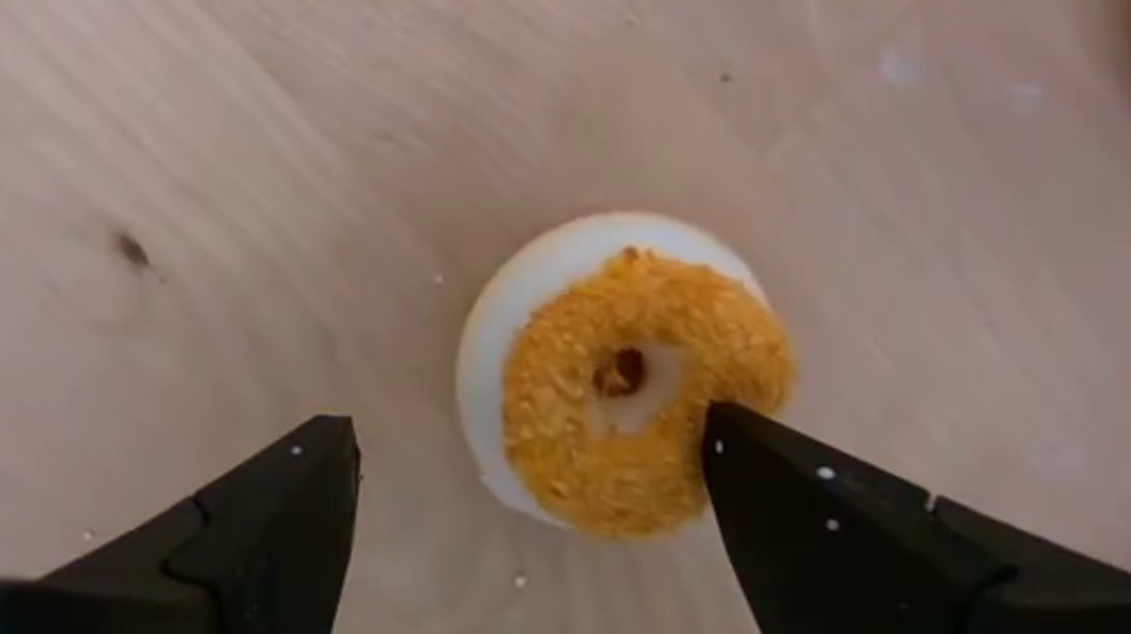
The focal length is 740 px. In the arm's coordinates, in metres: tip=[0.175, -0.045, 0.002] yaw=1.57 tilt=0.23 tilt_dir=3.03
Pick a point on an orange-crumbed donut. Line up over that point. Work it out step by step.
Orange-crumbed donut: at (608, 476)
Spot straight below the gripper: (534, 431)
Offset right in the image ≈ 0.009 m
Offset up in the image ≈ -0.004 m
Image right, in the arm's axes = (cos(yaw), sin(yaw)) = (cos(1.57), sin(1.57)) = (0.001, 1.000)
Image up, in the arm's axes = (-sin(yaw), cos(yaw)) = (-1.000, 0.001)
Move = offset right × image right + offset up × image up = 0.009 × (0.001, 1.000) + (-0.004) × (-1.000, 0.001) = (0.004, 0.009) m
Target = tip + move = (0.175, -0.045) + (0.004, 0.009) = (0.179, -0.036) m
Length of the move = √(0.004² + 0.009²) = 0.010 m
Lined up before the move (within 0.02 m)? 0.010 < 0.02, so yes
